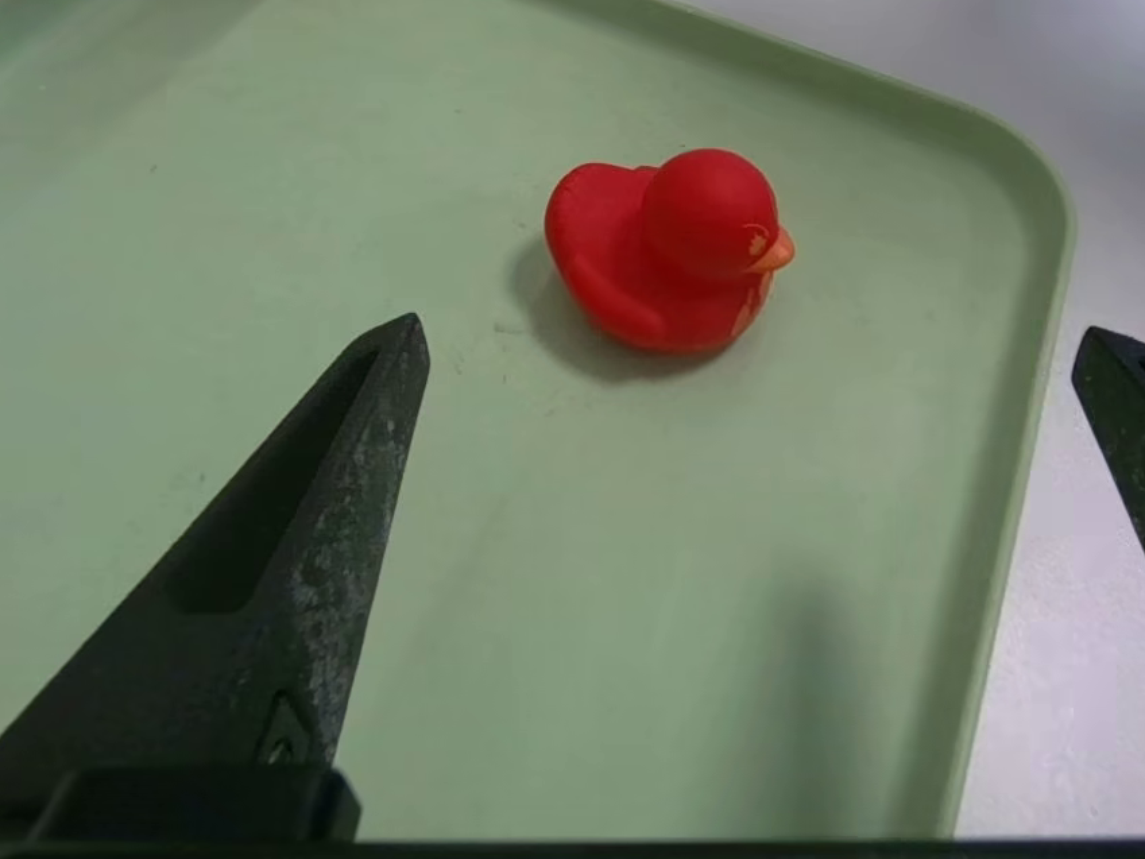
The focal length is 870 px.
the red toy located at column 669, row 247 depth estimate: 17.2 cm
the red toy located at column 669, row 247 est. width: 4.8 cm
